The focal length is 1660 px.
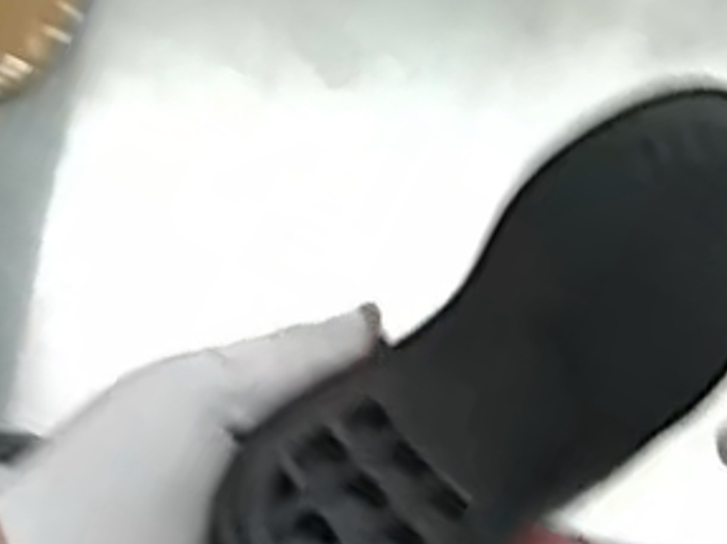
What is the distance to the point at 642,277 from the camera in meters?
0.446

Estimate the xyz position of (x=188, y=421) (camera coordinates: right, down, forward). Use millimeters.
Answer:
(-41, 35, 392)

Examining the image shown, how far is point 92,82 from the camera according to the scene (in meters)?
0.482

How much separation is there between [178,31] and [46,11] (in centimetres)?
3.9

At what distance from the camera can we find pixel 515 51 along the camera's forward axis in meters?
0.497

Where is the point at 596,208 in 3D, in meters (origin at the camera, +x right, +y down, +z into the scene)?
(0.062, -0.017, 0.449)

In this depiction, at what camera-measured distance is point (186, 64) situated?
1.595ft

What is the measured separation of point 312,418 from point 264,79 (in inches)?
5.06

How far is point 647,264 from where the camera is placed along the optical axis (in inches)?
17.63

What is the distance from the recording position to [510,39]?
0.497 m

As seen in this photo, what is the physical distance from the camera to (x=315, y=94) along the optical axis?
49.2 cm

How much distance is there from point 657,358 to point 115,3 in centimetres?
18.6

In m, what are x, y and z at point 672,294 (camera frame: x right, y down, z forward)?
(0.082, 0.006, 0.449)

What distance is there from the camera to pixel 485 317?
429 mm

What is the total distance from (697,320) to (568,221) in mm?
43

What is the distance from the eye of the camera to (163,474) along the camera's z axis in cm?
38.9
